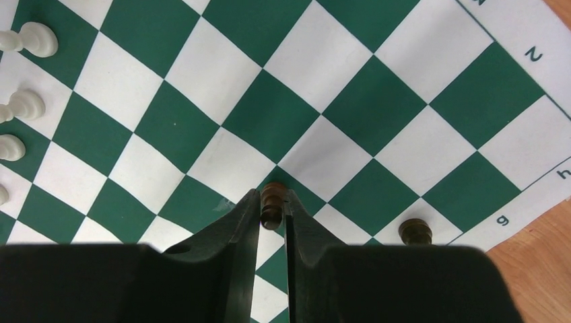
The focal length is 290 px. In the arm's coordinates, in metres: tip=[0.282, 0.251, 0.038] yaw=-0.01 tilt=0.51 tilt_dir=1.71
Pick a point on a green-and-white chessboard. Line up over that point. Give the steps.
Green-and-white chessboard: at (387, 103)
Where the gripper would land: (271, 197)
Offset right in the picture ≈ 0.056 m
Offset up in the picture ≈ 0.047 m
Picture right, in the arm's axes = (cos(yaw), sin(yaw)) = (cos(-0.01), sin(-0.01)) = (1.000, -0.010)
Picture up, in the arm's axes = (-sin(yaw), cos(yaw)) = (0.010, 1.000)
Move = offset right * picture right + offset up * picture up = 0.056 * (1.000, -0.010) + 0.047 * (0.010, 1.000) = (0.056, 0.046) m
Goal = tip + move = (0.282, 0.251) + (0.056, 0.046) = (0.338, 0.297) m
Length of the move = sqrt(0.056^2 + 0.046^2) = 0.072 m
Lined up already (within 0.02 m)? 0.072 >= 0.02, so no
